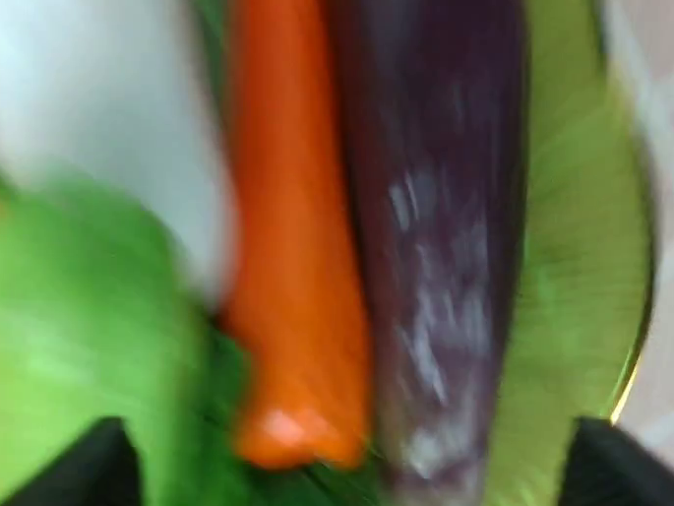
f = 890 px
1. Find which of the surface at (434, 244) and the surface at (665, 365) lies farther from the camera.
surface at (665, 365)
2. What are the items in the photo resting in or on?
They appear to be in a rounded, yellow-green dish or bowl on a pale surface.
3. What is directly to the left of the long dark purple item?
A long orange item, like a carrot
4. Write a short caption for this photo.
Colorful vegetables seen close up
